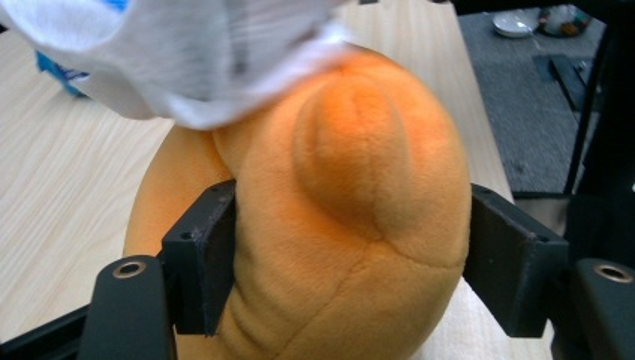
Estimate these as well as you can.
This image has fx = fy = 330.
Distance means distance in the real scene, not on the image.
how far away is pixel x=523, y=270 from pixel x=617, y=42
Tell me briefly. Answer: Just about 12.1 in.
distance from camera to pixel x=441, y=99? Answer in a sentence. Answer: It's about 9.5 in away.
which is nearer, pixel x=366, y=131 or pixel x=617, y=42
Answer in a sentence. Answer: The closer one is pixel x=366, y=131.
Give the depth of pixel x=572, y=62 relative to the camera. Tell me briefly. Answer: 46.7 in, roughly.
What distance separates pixel x=441, y=99 from pixel x=241, y=335? Answer in a sentence. Answer: I'd say 8.6 in.
Along the viewing direction, how far away is pixel x=479, y=225? Answer in a sentence. Answer: It's roughly 3.3 in from the lens.
I'd like the distance from the camera to pixel x=241, y=335. Tell me briefly. Answer: 3.2 in, roughly.
Measure the straight-line distance from pixel x=572, y=62 to pixel x=479, y=225. Tell me briefly. Answer: Estimated: 58.6 in.
